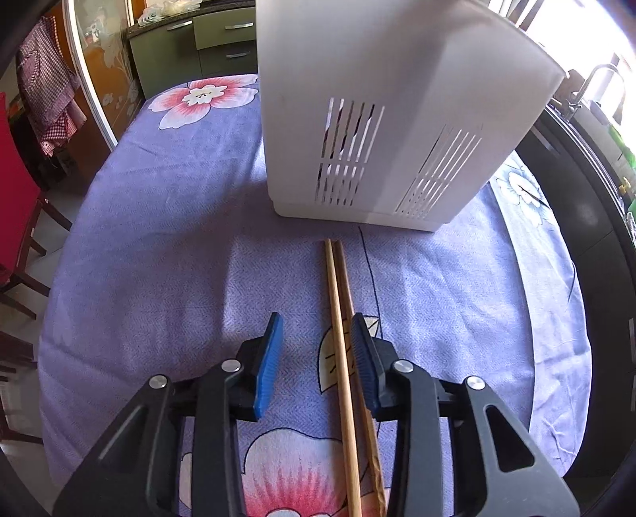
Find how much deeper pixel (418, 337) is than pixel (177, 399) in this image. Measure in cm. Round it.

8 centimetres

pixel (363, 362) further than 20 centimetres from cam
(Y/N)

N

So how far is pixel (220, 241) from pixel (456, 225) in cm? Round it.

19 centimetres

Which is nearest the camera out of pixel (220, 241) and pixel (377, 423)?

Pixel (377, 423)

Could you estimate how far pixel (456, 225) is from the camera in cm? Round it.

19 centimetres

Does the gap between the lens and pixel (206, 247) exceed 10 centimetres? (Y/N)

Y

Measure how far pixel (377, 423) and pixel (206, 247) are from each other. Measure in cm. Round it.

16 centimetres

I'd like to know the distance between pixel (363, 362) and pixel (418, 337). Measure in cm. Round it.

7 centimetres

